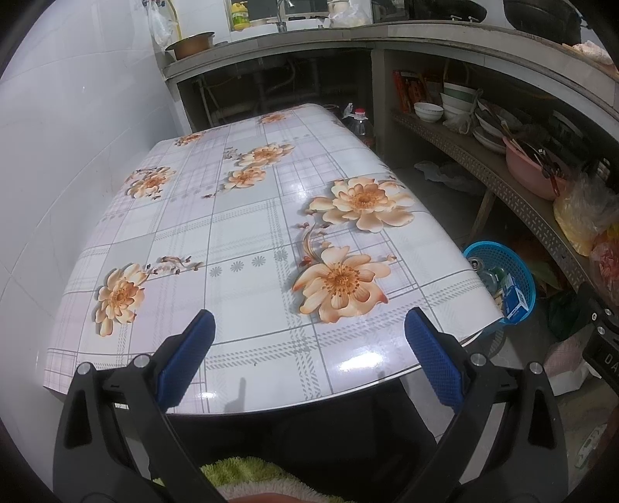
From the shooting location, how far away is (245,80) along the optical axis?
4.032 feet

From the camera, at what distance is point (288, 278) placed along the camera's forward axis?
0.228m

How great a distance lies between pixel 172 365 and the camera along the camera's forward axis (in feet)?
0.212

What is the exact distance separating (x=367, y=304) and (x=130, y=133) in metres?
0.818

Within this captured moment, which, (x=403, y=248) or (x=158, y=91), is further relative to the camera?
(x=158, y=91)

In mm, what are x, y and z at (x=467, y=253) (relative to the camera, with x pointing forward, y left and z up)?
(528, -412, -19)

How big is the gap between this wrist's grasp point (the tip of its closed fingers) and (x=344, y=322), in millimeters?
71

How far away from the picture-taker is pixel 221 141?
0.537 metres

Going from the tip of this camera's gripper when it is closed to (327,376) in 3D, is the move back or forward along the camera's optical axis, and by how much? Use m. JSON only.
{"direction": "forward", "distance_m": 0.029}

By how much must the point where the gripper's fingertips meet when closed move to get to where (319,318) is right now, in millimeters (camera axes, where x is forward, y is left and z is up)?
(64, -7, -26)

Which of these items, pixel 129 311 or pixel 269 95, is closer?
pixel 129 311

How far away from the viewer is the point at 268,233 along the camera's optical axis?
27.6 cm

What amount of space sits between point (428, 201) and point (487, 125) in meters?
0.493

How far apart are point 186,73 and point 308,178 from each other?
1.051 m

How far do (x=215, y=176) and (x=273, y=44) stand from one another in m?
0.912

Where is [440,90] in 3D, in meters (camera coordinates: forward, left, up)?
(0.853, -0.640, 0.770)

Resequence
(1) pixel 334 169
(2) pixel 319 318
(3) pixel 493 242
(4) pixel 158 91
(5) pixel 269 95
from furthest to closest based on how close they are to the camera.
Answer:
(5) pixel 269 95 → (4) pixel 158 91 → (3) pixel 493 242 → (1) pixel 334 169 → (2) pixel 319 318

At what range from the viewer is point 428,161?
1.159 m

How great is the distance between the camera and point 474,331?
15.9 cm

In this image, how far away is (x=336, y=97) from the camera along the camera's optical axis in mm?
1341

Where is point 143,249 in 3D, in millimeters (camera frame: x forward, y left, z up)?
(285, 244, -5)

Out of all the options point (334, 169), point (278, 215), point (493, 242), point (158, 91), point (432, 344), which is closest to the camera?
point (432, 344)

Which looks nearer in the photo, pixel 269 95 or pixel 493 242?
pixel 493 242

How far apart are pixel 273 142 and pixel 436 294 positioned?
43.0 centimetres

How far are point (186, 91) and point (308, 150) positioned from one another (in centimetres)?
110.3

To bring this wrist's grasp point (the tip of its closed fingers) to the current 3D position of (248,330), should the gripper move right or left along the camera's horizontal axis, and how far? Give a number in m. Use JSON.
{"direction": "left", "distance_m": 0.054}

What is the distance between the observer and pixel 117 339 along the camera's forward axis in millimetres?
186
